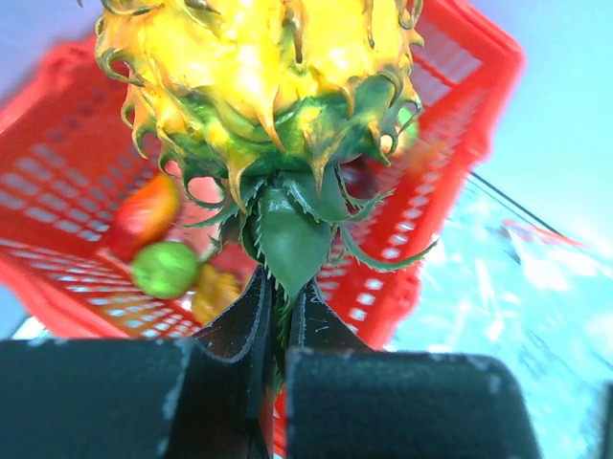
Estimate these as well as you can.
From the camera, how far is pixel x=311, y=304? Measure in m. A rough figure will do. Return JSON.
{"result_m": 0.10}
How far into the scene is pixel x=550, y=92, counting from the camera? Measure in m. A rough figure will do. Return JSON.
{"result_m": 0.44}
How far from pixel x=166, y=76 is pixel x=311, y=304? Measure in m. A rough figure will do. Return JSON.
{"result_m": 0.07}
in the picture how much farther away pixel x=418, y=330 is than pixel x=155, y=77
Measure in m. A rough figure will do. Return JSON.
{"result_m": 0.46}
